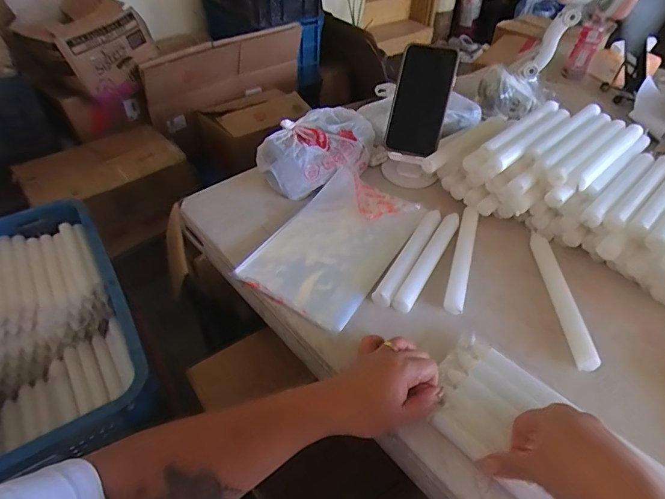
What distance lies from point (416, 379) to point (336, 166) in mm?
369

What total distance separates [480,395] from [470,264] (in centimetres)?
18.6

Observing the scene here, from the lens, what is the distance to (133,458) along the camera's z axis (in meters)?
0.34

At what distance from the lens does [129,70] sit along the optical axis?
1.54 metres

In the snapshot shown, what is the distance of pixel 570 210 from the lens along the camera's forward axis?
21.09 inches

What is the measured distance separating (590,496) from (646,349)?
0.27 meters

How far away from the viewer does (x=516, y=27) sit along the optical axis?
1.87 metres

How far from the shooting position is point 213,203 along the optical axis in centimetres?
65.2

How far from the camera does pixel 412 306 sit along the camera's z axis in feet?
1.61

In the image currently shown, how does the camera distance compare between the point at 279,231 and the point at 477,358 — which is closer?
the point at 477,358

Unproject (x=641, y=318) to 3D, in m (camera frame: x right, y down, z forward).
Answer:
(0.375, 0.083, 0.501)

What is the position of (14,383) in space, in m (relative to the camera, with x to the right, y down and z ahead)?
(-0.579, 0.244, 0.752)

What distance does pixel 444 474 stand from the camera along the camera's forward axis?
1.212ft

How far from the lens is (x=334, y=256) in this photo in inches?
21.45

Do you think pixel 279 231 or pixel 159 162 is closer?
pixel 279 231

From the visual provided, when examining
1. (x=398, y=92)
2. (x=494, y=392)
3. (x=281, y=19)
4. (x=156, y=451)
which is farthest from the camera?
(x=281, y=19)

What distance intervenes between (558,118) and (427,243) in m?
0.28

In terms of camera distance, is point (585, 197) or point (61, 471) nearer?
point (61, 471)

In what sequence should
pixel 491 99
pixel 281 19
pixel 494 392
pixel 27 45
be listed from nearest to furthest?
pixel 494 392 < pixel 491 99 < pixel 27 45 < pixel 281 19

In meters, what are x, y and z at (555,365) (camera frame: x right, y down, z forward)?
(0.241, 0.126, 0.448)

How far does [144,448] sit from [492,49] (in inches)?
80.16

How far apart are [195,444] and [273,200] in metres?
0.39

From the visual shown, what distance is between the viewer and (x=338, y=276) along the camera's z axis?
521mm
